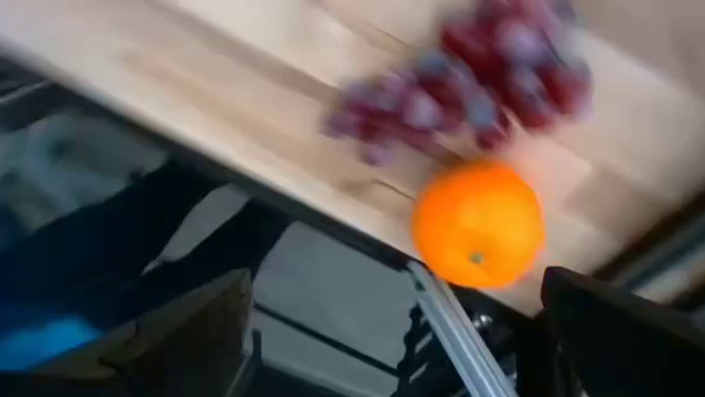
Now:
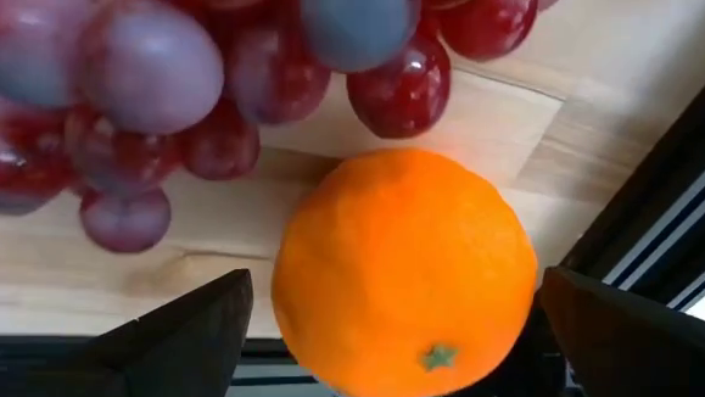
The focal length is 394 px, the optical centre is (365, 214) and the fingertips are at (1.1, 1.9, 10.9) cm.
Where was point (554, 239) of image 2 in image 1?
[585, 256]
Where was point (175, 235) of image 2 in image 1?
[378, 169]
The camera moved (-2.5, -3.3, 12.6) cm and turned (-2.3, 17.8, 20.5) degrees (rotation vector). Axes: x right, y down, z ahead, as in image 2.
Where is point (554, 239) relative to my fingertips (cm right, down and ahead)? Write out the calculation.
In image 1: (585, 256)
Lens distortion: small
With the camera's turn undone = (585, 256) rotated by (2.3, -17.8, -20.5) degrees = (444, 186)
Disparity in x = 444 - 554 = -110 px
Pixels from centre = 444 - 365 = 79 px
Depth = (focal length · move right - pixels from centre · move ahead) / disparity = (394 · (-2.5) - 79 · 12.6) / (-110) = (-985 - 995.4) / (-110) = -1980.4 / (-110) = 18.0 cm
Right of the camera = (x - centre x) · depth / focal length = (554 - 365) · 18.0 / 394 = 8.6 cm
Down from the camera = (y - centre y) · depth / focal length = (239 - 214) · 18.0 / 394 = 1.1 cm
Offset = (right, down, depth) - fingertips = (8.6, 1.1, 18.0) - (1.1, 1.9, 10.9) = (7.5, -0.8, 7.1) cm
Between the fingers? no
